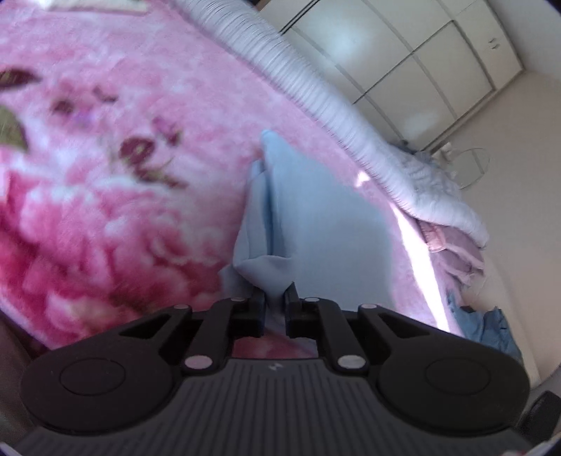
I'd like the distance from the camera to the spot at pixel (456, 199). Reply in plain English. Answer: The spot at pixel (456, 199) lies at roughly 105.2 centimetres from the camera.
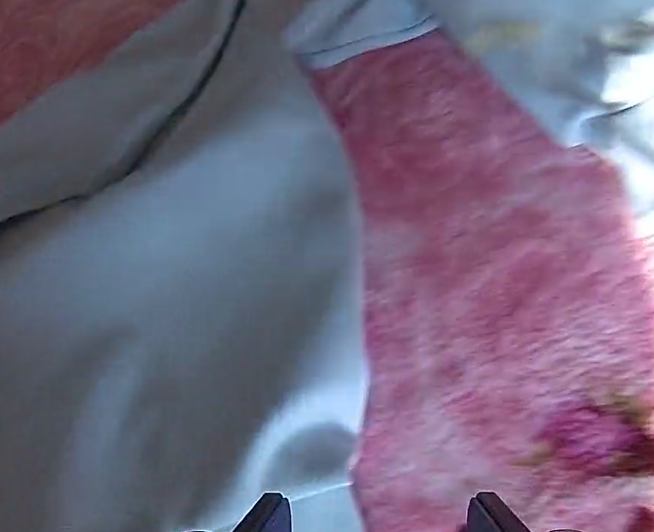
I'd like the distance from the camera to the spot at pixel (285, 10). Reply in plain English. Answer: The spot at pixel (285, 10) lies at roughly 33.5 centimetres from the camera.
